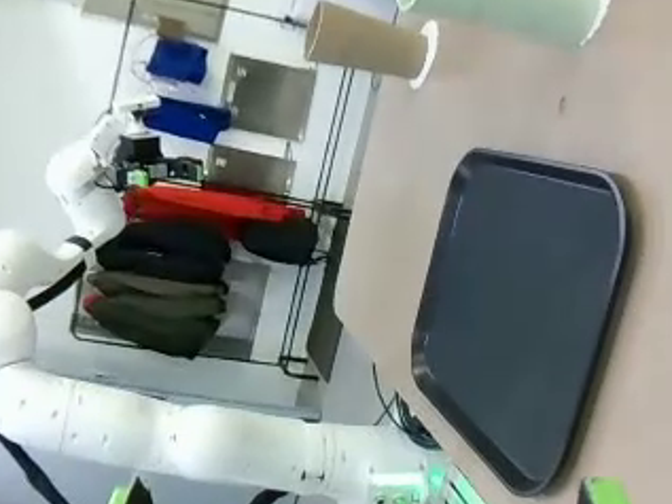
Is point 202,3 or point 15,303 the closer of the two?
point 15,303

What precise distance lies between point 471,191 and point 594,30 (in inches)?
9.28

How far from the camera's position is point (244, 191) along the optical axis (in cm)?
435.5

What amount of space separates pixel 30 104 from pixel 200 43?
3.348ft

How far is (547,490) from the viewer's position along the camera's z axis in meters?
0.555

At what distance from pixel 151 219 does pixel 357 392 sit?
146.9 centimetres

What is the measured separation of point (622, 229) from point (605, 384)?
0.111 m

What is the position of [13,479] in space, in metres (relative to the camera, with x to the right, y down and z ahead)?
(-1.883, 1.302, 4.055)

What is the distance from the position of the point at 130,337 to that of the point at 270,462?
331.5 centimetres

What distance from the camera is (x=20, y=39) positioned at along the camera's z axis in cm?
395.8

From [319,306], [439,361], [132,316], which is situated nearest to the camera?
[439,361]

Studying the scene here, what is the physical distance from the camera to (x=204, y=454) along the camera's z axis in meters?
0.998

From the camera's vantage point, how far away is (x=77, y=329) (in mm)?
4212

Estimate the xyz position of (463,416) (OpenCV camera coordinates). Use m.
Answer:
(0.122, 0.157, 0.717)

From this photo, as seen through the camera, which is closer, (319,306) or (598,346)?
(598,346)

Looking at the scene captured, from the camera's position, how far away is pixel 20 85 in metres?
4.010

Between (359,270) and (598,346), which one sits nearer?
(598,346)

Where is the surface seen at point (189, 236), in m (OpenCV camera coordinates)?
(-0.798, -0.091, 4.136)

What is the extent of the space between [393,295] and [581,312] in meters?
0.439

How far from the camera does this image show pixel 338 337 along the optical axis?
4293 mm

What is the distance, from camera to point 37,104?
13.309 ft

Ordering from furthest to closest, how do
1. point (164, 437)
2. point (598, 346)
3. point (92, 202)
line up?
point (92, 202) → point (164, 437) → point (598, 346)

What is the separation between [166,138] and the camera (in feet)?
13.829
